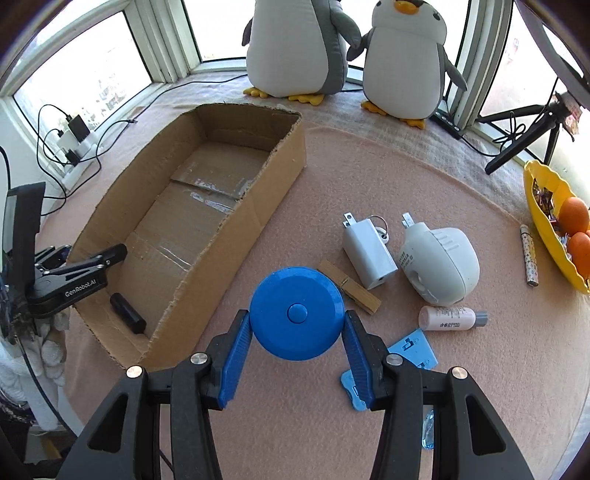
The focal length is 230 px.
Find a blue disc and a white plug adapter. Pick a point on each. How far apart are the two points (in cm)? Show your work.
Blue disc: at (295, 307), depth: about 10.9 cm
White plug adapter: at (363, 244), depth: about 16.3 cm
Difference across the image: about 6.0 cm
Depth difference = 16.3 - 10.9 = 5.4 cm
Distance = sqrt(difference across the image^2 + depth difference^2) = sqrt(6.0^2 + 5.4^2) = 8.1 cm
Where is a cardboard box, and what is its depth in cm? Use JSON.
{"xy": [195, 199], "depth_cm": 23.2}
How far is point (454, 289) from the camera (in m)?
0.133
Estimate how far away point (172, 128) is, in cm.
22.1
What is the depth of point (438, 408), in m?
0.059
